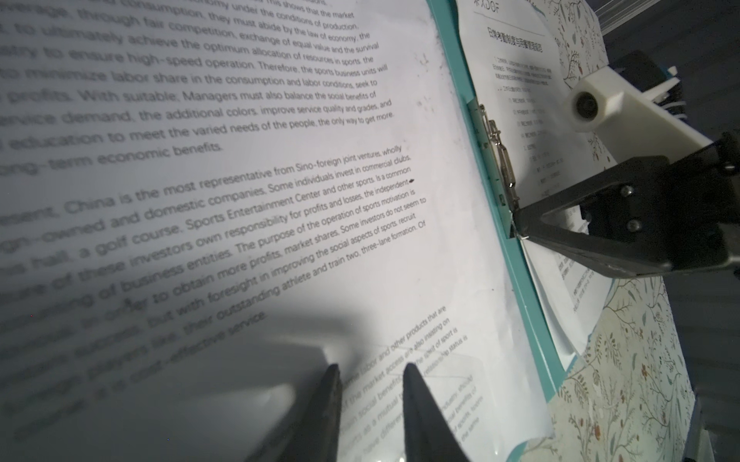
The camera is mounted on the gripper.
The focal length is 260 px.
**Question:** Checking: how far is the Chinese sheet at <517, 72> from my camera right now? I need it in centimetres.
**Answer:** About 22.8 cm.

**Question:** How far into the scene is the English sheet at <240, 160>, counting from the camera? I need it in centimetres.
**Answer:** About 9.2 cm.

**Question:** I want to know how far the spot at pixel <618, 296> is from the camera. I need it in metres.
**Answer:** About 0.319 m.

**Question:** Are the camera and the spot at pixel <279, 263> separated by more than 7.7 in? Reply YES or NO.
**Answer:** NO.

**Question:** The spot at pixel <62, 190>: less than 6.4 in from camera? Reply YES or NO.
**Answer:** YES.

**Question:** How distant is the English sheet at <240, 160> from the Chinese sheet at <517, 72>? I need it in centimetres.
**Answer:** About 24.6 cm.

